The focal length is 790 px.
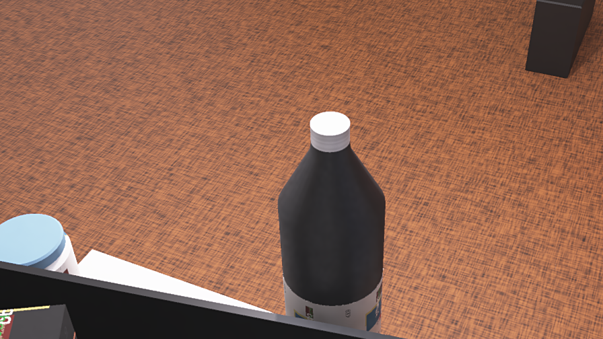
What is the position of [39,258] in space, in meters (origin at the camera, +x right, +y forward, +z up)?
(-0.244, 0.732, -0.083)

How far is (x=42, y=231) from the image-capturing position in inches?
29.96

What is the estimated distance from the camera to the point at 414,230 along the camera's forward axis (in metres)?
1.851

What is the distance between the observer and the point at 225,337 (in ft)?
2.163

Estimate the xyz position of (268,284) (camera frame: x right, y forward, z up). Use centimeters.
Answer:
(-7.3, 173.5, -25.4)

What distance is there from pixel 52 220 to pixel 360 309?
32.0 centimetres

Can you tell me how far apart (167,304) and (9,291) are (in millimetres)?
159

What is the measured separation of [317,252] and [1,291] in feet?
0.982

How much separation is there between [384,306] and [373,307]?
101.4cm

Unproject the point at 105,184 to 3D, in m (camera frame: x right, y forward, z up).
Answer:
(-0.502, 2.024, -0.039)

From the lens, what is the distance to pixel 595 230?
1.828 metres

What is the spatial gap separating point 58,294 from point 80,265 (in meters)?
0.240

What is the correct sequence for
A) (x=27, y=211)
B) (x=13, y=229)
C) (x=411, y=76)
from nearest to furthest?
1. (x=13, y=229)
2. (x=27, y=211)
3. (x=411, y=76)

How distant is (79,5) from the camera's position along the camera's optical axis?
2.809 metres

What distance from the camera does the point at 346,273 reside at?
63.4 cm

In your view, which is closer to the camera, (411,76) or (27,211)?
(27,211)

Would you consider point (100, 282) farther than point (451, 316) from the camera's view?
No

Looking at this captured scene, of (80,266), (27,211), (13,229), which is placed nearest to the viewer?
(13,229)

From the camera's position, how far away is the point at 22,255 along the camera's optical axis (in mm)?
735

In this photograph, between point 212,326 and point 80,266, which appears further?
point 80,266

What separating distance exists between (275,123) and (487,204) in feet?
2.089

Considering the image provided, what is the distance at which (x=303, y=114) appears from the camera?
7.324 ft

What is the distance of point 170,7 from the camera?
9.076ft
